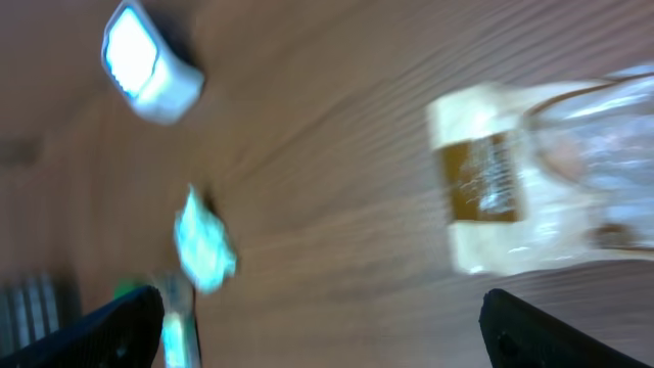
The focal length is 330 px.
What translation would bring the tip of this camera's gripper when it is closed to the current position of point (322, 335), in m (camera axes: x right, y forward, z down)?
(-0.002, 0.273, 0.136)

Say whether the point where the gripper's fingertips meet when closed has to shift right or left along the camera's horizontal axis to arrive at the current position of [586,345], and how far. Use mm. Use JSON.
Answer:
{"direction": "right", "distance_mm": 49}

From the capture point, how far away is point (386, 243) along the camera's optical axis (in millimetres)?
330

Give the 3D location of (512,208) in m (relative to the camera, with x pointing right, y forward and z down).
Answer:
(0.155, 0.271, 0.021)

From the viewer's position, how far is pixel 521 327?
0.075 m

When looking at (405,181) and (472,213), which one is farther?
(405,181)

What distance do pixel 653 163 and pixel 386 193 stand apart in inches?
7.70

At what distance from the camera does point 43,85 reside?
641mm

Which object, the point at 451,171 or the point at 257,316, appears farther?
the point at 257,316

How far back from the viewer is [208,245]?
43.8 cm

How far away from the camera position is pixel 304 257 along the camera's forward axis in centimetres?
38.2

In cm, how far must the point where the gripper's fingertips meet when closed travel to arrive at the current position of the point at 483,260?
23.4

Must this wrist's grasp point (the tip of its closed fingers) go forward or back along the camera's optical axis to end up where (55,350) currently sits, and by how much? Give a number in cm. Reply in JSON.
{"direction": "back", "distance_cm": 3.5}

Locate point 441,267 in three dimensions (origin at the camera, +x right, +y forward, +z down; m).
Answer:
(0.107, 0.301, 0.077)

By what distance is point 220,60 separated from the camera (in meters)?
0.464

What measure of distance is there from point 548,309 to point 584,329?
25mm

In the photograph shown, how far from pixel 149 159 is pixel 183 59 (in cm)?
18.9

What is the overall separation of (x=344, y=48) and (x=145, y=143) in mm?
392

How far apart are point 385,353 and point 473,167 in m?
0.200

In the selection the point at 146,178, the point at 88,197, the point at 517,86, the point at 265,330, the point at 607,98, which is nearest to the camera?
the point at 607,98

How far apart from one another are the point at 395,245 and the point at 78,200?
2.282ft

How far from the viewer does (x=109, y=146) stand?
2.047 feet

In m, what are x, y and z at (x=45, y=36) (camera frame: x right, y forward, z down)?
(-0.437, 0.515, -0.229)

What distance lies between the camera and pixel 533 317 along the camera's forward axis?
72 mm

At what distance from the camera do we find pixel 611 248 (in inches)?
9.38

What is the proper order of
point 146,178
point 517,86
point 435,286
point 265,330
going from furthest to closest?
1. point 146,178
2. point 265,330
3. point 435,286
4. point 517,86

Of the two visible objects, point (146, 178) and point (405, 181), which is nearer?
point (405, 181)
